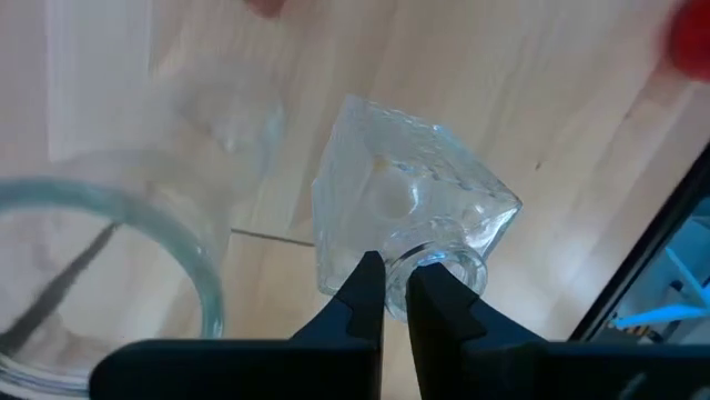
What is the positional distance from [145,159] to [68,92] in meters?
0.053

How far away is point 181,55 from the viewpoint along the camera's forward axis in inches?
8.05

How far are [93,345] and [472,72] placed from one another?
0.352 meters

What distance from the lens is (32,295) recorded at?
256 millimetres

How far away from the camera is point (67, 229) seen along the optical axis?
0.238 metres

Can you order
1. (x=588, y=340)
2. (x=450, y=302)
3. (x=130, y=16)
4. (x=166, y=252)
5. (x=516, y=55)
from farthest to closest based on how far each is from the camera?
(x=588, y=340) > (x=166, y=252) > (x=516, y=55) > (x=130, y=16) > (x=450, y=302)

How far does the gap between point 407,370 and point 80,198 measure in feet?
1.028

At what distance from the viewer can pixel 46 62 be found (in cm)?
19.6

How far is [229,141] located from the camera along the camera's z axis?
0.751 feet

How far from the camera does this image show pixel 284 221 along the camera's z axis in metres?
0.260

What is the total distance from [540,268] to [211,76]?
30.8cm

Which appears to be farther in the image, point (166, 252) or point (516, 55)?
point (166, 252)

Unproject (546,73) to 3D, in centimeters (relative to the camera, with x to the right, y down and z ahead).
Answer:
(13.0, -8.9, 24.5)

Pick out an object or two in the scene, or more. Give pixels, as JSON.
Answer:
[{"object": "clear faceted glass vase", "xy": [405, 211]}]

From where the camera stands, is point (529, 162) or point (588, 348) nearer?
point (588, 348)

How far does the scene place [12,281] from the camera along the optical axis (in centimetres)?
24.8

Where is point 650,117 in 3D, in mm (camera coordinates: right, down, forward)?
(227, -67, 275)

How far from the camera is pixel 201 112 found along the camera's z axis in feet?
0.717
